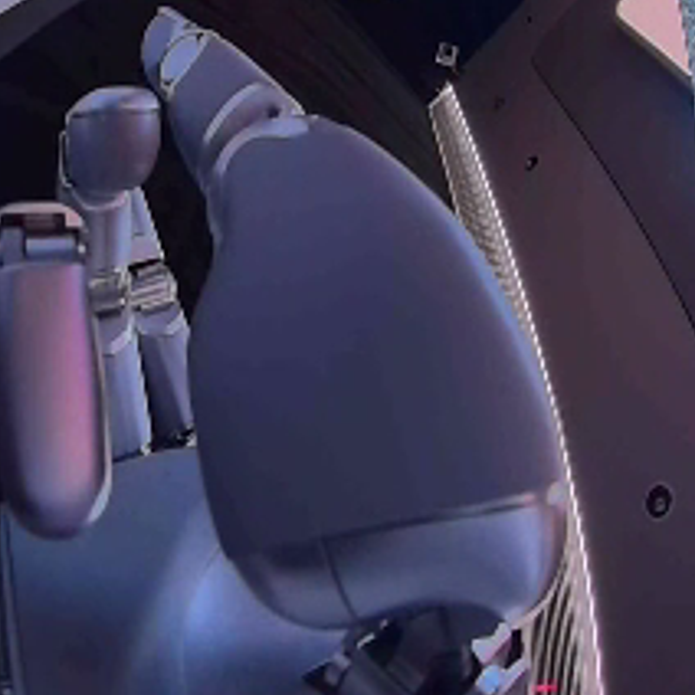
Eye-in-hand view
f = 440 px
Query: What's the 3D distance the spot at pixel (444, 126) to the spot at pixel (499, 57)?
A) 0.8 m B) 0.5 m
Result: B) 0.5 m
Query: Guess how far the spot at pixel (595, 185) is from the lens.
A) 1.7 m B) 2.9 m
Result: A) 1.7 m
Query: The spot at pixel (467, 73) from the spot at pixel (513, 208), distance?
A) 0.6 m B) 1.1 m
Result: B) 1.1 m
